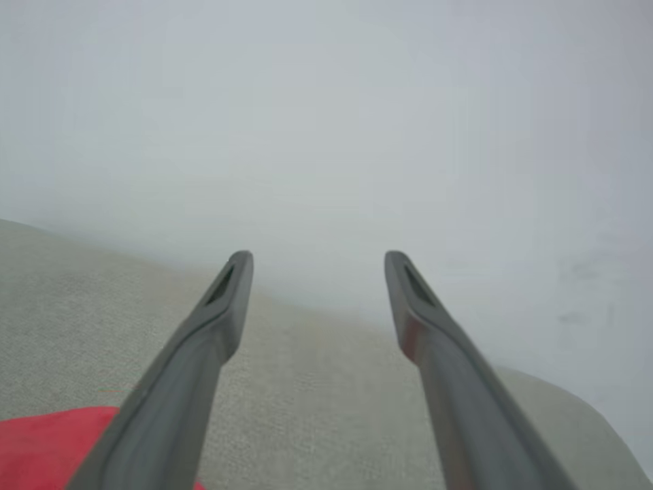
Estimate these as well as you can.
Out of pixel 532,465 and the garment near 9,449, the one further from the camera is the garment near 9,449.
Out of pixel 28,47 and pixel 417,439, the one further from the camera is pixel 28,47.
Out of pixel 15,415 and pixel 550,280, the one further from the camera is pixel 550,280.
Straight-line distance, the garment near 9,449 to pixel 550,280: 68.0 cm.
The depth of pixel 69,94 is 63.1 cm.
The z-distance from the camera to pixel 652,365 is 57.0 cm.
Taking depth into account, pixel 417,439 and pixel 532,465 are 30.0 cm apart.
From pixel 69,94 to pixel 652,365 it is 120.5 cm.
